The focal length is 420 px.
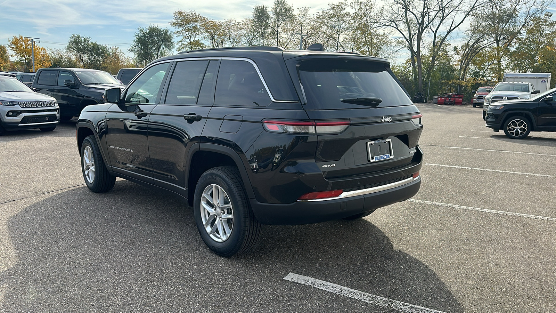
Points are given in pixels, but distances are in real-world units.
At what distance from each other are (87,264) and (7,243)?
104cm

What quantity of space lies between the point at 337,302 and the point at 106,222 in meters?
2.84

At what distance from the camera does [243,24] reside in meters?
56.6

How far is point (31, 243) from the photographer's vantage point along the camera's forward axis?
13.1ft

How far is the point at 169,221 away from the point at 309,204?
2082 millimetres

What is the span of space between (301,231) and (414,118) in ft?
5.30

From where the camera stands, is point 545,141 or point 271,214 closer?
point 271,214

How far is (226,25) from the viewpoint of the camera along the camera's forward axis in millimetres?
56375

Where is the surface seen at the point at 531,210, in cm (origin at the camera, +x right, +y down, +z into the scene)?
(314, 67, 524)

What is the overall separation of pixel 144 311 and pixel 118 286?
1.48 feet

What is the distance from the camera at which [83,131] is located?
600 centimetres

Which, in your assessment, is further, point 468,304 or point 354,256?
point 354,256

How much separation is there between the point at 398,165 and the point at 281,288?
149cm

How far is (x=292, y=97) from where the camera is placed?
10.7 feet

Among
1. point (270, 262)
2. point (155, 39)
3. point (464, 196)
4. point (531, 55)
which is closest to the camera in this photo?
point (270, 262)

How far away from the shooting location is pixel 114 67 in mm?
70125

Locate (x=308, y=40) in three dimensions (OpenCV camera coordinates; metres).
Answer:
(3.89, -15.04, 54.75)

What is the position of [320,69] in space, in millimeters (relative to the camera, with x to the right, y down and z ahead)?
(347, -718, 3479)

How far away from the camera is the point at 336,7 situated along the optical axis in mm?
52844

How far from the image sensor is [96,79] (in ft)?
46.5

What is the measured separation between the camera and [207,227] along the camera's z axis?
3.91 metres

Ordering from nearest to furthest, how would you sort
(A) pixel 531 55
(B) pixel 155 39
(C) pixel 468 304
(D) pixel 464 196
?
(C) pixel 468 304 < (D) pixel 464 196 < (A) pixel 531 55 < (B) pixel 155 39

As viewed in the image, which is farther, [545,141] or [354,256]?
[545,141]
